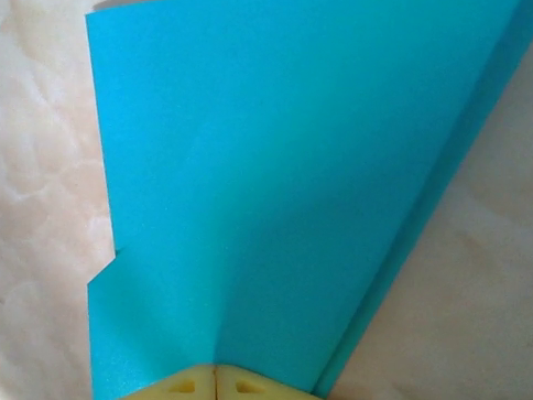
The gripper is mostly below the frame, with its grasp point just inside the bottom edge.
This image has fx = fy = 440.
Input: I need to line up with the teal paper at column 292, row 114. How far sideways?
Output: Estimate: 0.5 inches right.
